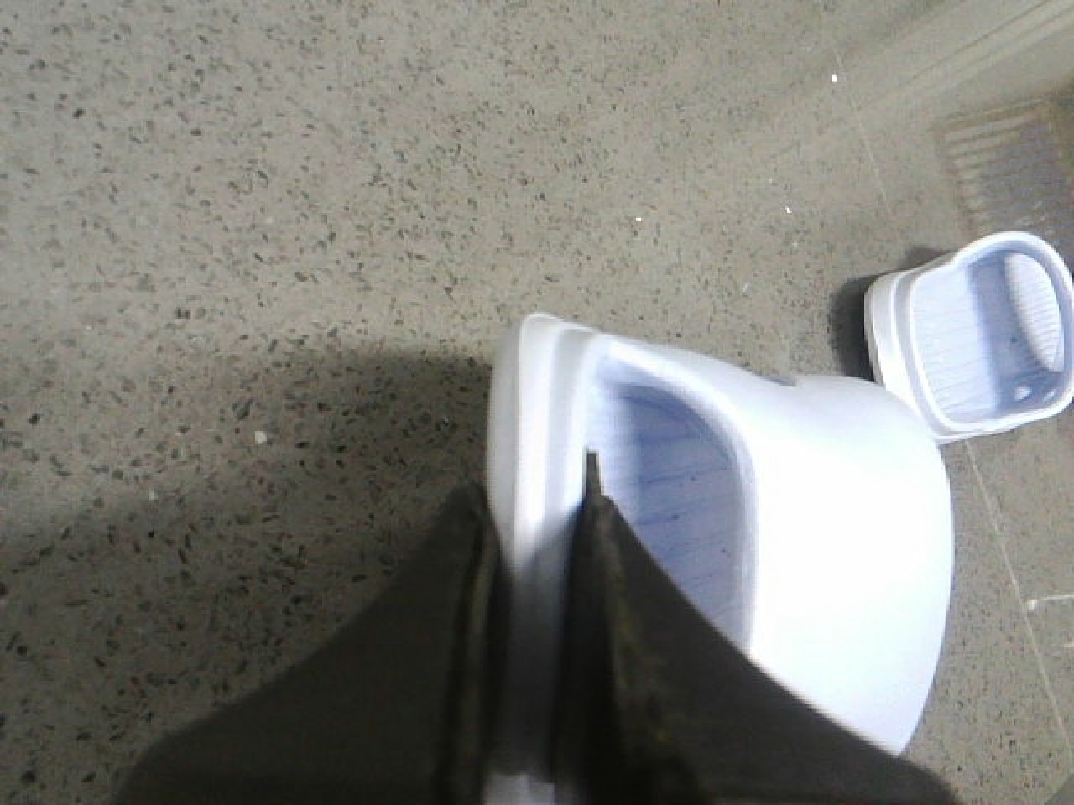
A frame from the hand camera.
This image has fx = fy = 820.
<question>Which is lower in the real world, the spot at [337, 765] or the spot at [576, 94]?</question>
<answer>The spot at [576, 94].</answer>
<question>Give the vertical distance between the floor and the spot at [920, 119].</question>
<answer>0 millimetres.</answer>
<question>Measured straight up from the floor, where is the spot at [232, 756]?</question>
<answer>122 millimetres.</answer>
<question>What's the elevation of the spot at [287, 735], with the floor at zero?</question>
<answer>121 millimetres.</answer>
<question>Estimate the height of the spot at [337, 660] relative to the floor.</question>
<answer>111 millimetres.</answer>
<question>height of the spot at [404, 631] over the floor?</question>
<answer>110 millimetres.</answer>
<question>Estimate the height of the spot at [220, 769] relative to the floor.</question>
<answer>123 millimetres.</answer>
